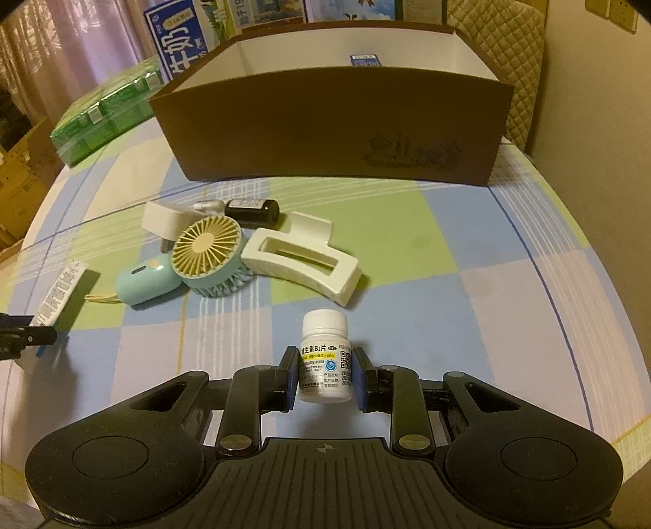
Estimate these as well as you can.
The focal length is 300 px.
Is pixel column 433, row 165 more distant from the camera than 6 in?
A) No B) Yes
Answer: B) Yes
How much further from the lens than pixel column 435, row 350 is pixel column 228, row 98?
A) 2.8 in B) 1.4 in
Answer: B) 1.4 in
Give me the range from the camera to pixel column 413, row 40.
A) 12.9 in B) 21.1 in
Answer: A) 12.9 in
